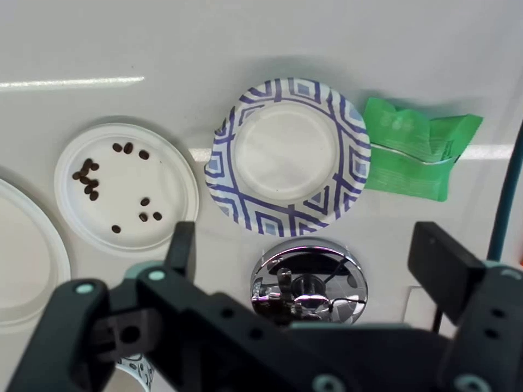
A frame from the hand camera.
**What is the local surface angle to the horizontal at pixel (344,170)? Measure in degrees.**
65

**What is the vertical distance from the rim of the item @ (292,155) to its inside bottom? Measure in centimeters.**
4

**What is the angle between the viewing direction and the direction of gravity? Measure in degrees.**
23

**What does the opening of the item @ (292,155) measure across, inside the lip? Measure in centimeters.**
13

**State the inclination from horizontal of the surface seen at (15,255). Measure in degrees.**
1

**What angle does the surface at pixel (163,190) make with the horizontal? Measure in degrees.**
1

